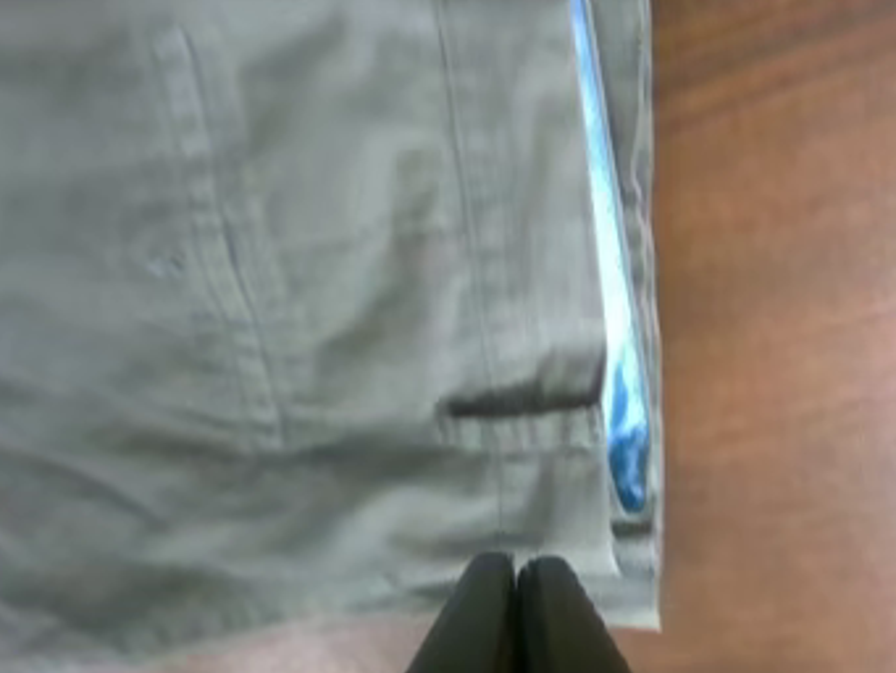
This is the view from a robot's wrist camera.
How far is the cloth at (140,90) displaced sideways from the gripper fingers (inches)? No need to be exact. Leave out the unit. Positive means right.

-5

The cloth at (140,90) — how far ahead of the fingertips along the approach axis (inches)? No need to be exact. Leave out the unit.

8

